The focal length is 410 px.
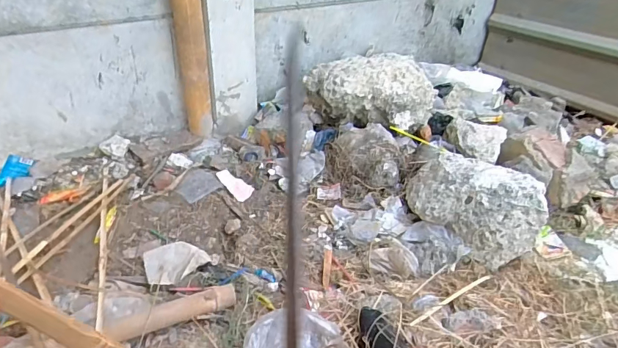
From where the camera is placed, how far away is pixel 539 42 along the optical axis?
1844 mm

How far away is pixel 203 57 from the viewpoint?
51.99 inches

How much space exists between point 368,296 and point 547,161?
700 mm

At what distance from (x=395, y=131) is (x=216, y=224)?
645 mm

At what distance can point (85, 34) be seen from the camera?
46.91 inches

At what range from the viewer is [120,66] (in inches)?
50.79

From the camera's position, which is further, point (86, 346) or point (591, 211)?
point (591, 211)

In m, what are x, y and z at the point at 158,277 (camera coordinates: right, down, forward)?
(-0.344, 0.238, 0.950)

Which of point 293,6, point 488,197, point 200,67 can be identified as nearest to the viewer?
point 488,197

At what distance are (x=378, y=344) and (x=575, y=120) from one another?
4.538 feet

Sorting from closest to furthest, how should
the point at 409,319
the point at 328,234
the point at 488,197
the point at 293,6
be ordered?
the point at 409,319, the point at 488,197, the point at 328,234, the point at 293,6

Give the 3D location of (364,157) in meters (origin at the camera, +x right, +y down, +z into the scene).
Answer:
(0.169, -0.051, 1.267)

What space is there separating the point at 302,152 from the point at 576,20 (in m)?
1.273

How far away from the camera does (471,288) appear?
39.33 inches

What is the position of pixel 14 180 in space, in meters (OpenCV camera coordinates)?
(-0.900, 0.021, 1.266)

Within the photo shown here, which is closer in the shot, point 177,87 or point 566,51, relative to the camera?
point 177,87

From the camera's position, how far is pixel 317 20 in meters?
1.561

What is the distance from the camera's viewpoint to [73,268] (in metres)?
1.002

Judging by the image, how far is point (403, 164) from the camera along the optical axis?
1270 millimetres

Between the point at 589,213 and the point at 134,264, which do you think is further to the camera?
the point at 589,213

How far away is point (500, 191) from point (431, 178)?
0.678 ft

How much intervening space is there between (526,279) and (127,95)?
129.0cm

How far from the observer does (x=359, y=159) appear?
1.277m
